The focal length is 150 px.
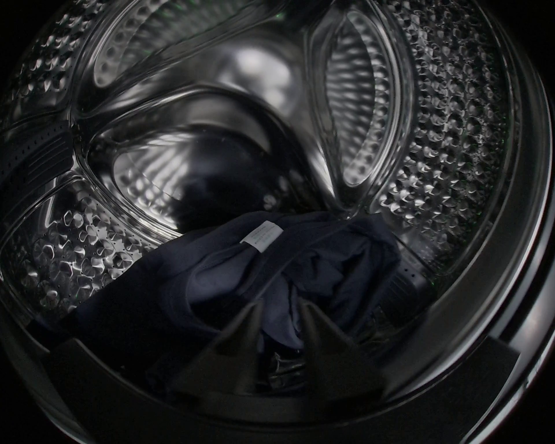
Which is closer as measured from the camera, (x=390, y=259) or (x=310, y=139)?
(x=390, y=259)

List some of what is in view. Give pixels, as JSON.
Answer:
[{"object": "steel drum", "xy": [451, 144]}]

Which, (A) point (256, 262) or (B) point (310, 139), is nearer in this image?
(A) point (256, 262)

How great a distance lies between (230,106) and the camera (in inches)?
5.02

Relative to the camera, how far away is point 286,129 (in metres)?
0.153

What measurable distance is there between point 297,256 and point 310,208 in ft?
0.392

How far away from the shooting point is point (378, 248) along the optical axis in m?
0.133

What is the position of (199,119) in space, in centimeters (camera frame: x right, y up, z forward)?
(-8.1, 10.7, 12.8)

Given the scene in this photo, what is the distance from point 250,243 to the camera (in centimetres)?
13.2

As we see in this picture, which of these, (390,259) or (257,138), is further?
(257,138)

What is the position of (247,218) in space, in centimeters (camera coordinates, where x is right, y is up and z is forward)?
(-3.0, 0.3, 15.0)

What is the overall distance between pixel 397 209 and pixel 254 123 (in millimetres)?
291

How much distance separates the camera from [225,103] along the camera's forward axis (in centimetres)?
12.5

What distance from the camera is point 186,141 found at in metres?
0.140

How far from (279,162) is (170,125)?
0.134 metres

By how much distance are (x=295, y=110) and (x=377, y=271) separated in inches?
7.41

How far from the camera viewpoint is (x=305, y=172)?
19.1 cm

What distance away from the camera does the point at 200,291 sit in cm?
10.5
